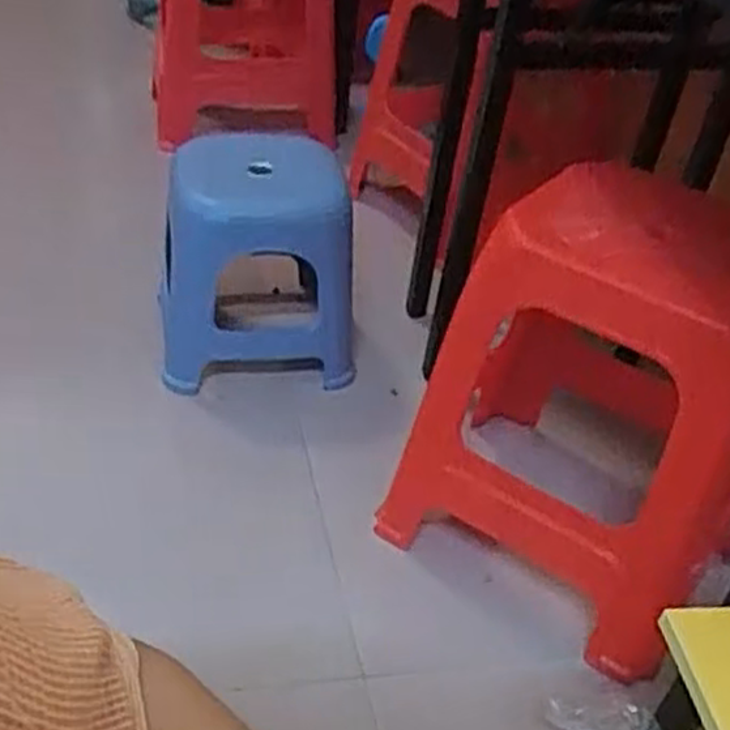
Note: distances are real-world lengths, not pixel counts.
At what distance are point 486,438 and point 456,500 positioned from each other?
0.28m

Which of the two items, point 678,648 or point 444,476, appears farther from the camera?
point 444,476

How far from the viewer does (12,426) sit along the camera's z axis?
1.64 meters

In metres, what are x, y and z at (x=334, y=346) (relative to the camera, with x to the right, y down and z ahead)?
(-0.051, -0.025, 1.550)

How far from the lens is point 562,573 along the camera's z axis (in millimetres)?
1139

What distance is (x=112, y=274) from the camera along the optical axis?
1.60m

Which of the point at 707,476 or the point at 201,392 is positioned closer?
the point at 707,476

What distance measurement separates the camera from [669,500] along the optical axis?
1.06m

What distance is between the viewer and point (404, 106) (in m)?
2.21

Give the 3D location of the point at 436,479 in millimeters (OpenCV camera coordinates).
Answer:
(94, 155, 1239)

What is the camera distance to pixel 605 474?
1.38m

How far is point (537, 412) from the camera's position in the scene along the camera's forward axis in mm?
1494

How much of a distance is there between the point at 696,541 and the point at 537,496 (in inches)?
7.59

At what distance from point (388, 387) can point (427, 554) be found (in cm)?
32.9

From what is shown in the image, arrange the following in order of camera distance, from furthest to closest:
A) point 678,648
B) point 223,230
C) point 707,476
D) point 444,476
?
point 223,230
point 444,476
point 707,476
point 678,648

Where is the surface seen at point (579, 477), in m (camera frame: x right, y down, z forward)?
(0.312, 0.169, 1.389)

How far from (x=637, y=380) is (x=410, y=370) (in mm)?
352

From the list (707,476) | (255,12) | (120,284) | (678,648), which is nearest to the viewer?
(678,648)

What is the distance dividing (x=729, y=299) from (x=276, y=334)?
2.414 ft

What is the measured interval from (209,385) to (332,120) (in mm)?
1227

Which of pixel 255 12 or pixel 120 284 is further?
pixel 255 12

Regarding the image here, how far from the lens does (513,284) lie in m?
1.06

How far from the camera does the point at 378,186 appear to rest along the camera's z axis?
6.887 feet
